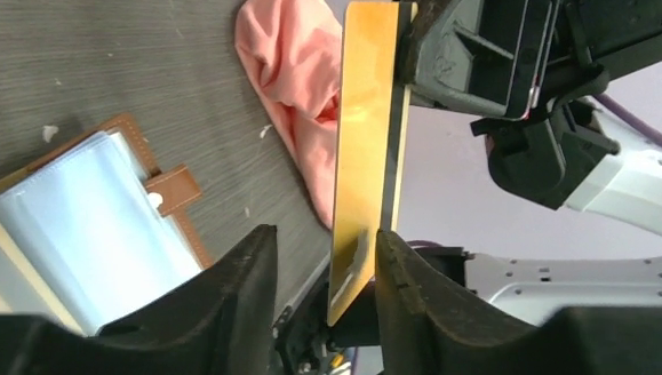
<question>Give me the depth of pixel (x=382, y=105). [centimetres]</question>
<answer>13.6 cm</answer>
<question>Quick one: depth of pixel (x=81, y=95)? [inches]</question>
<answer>10.1 in</answer>
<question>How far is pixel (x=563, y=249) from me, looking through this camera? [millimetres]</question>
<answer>735 mm</answer>
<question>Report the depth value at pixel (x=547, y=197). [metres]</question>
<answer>0.324 m</answer>
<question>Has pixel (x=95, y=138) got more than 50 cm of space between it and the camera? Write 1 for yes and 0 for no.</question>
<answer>0</answer>
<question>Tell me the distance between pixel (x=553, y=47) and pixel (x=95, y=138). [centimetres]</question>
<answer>24.7 cm</answer>
